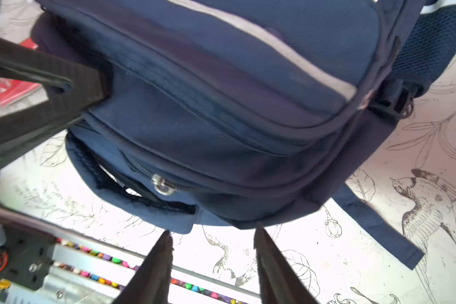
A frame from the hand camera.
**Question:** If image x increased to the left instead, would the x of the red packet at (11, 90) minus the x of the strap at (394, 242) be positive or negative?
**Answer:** positive

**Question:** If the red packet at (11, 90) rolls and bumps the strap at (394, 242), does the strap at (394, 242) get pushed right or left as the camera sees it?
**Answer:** right

